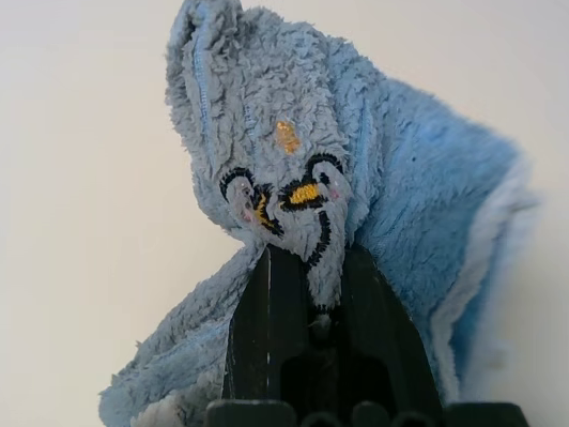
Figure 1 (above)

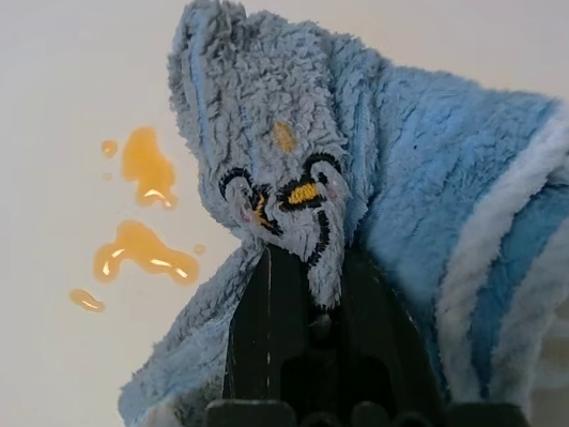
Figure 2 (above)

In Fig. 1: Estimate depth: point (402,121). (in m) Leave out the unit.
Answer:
0.115
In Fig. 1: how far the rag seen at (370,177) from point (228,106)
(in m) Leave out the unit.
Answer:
0.042
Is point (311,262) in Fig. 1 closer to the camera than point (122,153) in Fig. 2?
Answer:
Yes.
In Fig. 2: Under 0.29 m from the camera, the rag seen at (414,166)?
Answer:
Yes.
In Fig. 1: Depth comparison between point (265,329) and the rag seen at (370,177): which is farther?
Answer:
rag seen at (370,177)
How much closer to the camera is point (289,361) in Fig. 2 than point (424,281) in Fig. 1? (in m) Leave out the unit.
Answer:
0.034
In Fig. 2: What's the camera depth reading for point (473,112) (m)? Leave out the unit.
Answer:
0.115
